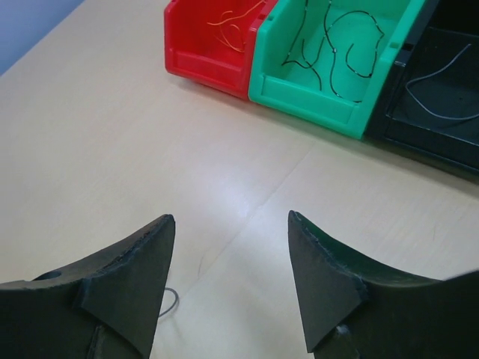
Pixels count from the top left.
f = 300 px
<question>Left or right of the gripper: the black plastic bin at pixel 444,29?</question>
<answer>Right.</answer>
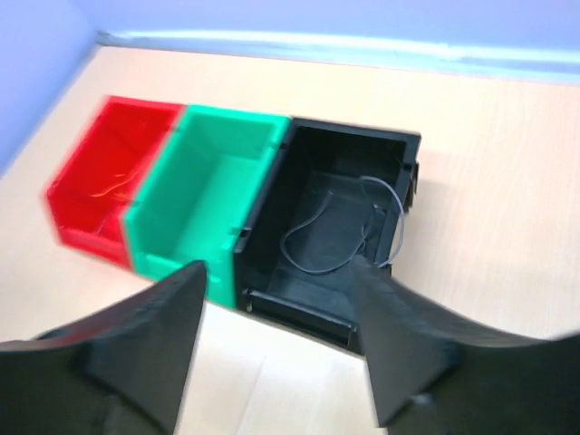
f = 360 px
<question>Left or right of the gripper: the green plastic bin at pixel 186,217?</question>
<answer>Left.</answer>
